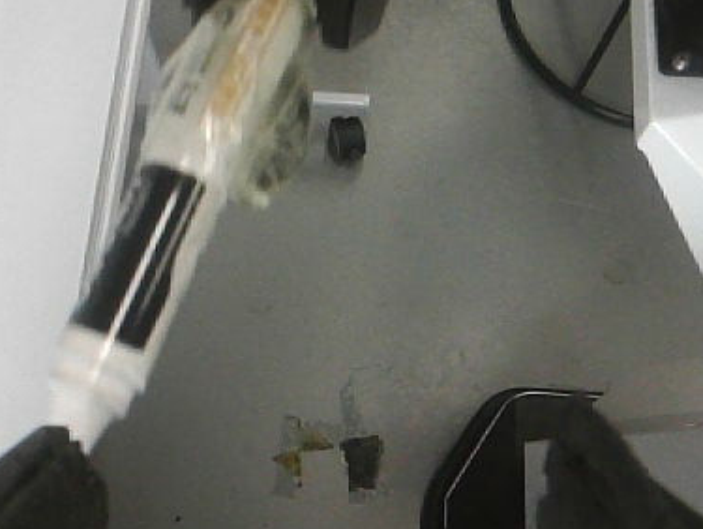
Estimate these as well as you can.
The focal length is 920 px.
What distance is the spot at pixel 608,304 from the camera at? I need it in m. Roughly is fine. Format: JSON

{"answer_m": 1.22}

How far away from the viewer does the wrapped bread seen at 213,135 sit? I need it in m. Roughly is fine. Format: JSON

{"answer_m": null}

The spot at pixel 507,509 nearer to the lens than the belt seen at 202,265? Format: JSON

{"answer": null}

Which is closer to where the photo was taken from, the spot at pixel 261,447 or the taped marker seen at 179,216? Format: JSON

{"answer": "taped marker seen at 179,216"}

